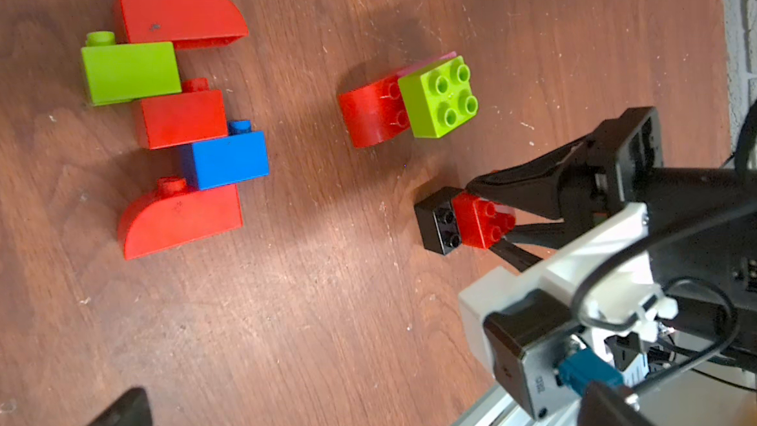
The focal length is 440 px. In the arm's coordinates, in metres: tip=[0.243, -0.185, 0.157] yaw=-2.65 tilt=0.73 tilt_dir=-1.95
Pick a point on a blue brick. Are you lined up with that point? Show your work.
Blue brick: at (225, 159)
Where the gripper would land if lowered vertically: (205, 252)
Gap right in the image ≈ 0.000 m
Gap up in the image ≈ 0.045 m
Image right, in the arm's axes = (cos(yaw), sin(yaw)) = (cos(-2.65), sin(-2.65)) = (-0.882, -0.472)
Image up, in the arm's axes = (-sin(yaw), cos(yaw)) = (0.472, -0.882)
Move = gap right × image right + gap up × image up = 0.000 × (-0.882, -0.472) + 0.045 × (0.472, -0.882) = (0.021, -0.040) m
New position = tip + move = (0.243, -0.185) + (0.021, -0.040) = (0.264, -0.225) m
Distance to move = √(0.021² + (-0.040)²) = 0.045 m
Lined up (within 0.02 m)? 0.045 ≥ 0.02, so no
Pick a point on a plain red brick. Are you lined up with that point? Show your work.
Plain red brick: at (183, 121)
Where the gripper would land if lowered vertically: (205, 252)
Gap right in the image ≈ -0.017 m
Gap up in the image ≈ 0.060 m
Image right, in the arm's axes = (cos(yaw), sin(yaw)) = (cos(-2.65), sin(-2.65)) = (-0.882, -0.472)
Image up, in the arm's axes = (-sin(yaw), cos(yaw)) = (0.472, -0.882)
Move = gap right × image right + gap up × image up = -0.017 × (-0.882, -0.472) + 0.060 × (0.472, -0.882) = (0.043, -0.045) m
New position = tip + move = (0.243, -0.185) + (0.043, -0.045) = (0.286, -0.230) m
Distance to move = √(0.043² + (-0.045)²) = 0.062 m
Lined up (within 0.02 m)? 0.062 ≥ 0.02, so no
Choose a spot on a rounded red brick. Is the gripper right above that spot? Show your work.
Rounded red brick: at (370, 110)
Where the gripper would land if lowered vertically: (205, 252)
Gap right in the image ≈ 0.086 m
Gap up in the image ≈ 0.067 m
Image right, in the arm's axes = (cos(yaw), sin(yaw)) = (cos(-2.65), sin(-2.65)) = (-0.882, -0.472)
Image up, in the arm's axes = (-sin(yaw), cos(yaw)) = (0.472, -0.882)
Move = gap right × image right + gap up × image up = 0.086 × (-0.882, -0.472) + 0.067 × (0.472, -0.882) = (-0.044, -0.100) m
New position = tip + move = (0.243, -0.185) + (-0.044, -0.100) = (0.199, -0.285) m
Distance to move = √((-0.044)² + (-0.100)²) = 0.109 m
Lined up (within 0.02 m)? 0.109 ≥ 0.02, so no
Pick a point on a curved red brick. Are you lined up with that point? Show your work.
Curved red brick: at (179, 17)
Where the gripper would land if lowered vertically: (205, 252)
Gap right in the image ≈ -0.017 m
Gap up in the image ≈ 0.099 m
Image right, in the arm's axes = (cos(yaw), sin(yaw)) = (cos(-2.65), sin(-2.65)) = (-0.882, -0.472)
Image up, in the arm's axes = (-sin(yaw), cos(yaw)) = (0.472, -0.882)
Move = gap right × image right + gap up × image up = -0.017 × (-0.882, -0.472) + 0.099 × (0.472, -0.882) = (0.062, -0.079) m
New position = tip + move = (0.243, -0.185) + (0.062, -0.079) = (0.305, -0.264) m
Distance to move = √(0.062² + (-0.079)²) = 0.100 m
Lined up (within 0.02 m)? 0.100 ≥ 0.02, so no
